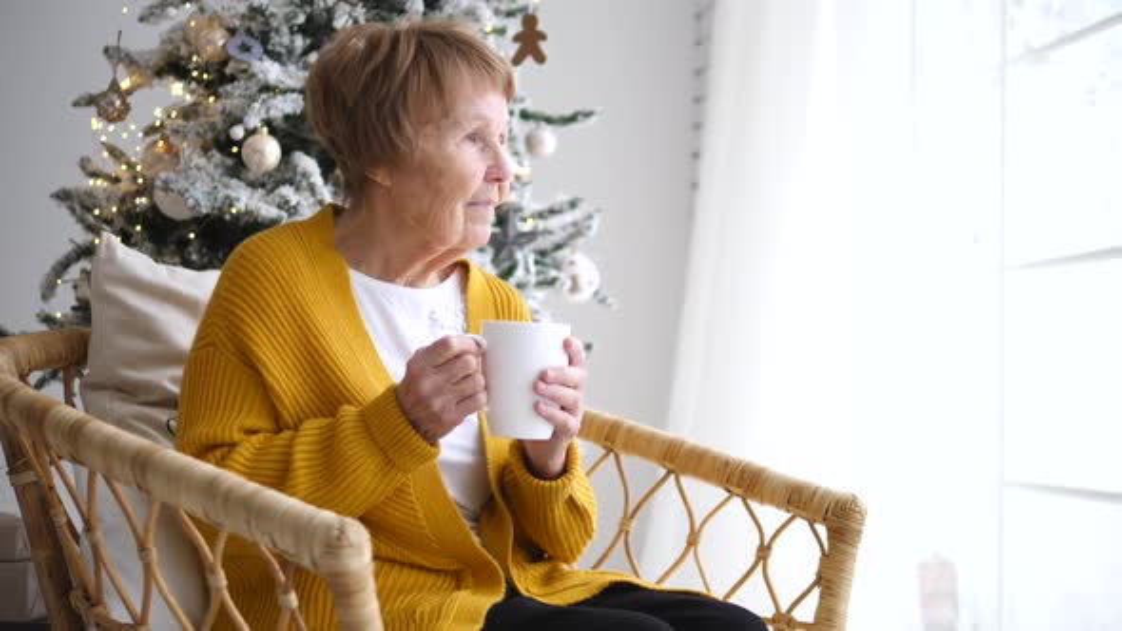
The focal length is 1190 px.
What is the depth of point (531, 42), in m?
2.309
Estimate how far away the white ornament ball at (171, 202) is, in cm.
226.6
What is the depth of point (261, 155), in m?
2.248
